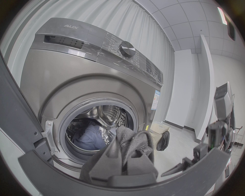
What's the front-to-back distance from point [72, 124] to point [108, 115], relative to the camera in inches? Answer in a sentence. With point [72, 124] set to zero depth, point [108, 115] sits at 6.0 inches.
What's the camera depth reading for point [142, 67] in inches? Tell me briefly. The depth at point [142, 67] is 9.6 inches.
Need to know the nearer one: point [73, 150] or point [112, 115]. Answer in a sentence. Checking point [73, 150] against point [112, 115], the one with less depth is point [73, 150].
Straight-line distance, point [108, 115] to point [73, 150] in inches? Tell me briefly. The straight-line distance between point [108, 115] and point [73, 150] is 15.2 inches.
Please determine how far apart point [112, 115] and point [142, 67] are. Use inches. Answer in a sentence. A string stretched from point [112, 115] to point [142, 67] would measure 18.8 inches.
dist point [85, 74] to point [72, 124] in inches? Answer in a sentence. The direct distance between point [85, 74] and point [72, 124] works out to 18.2 inches.
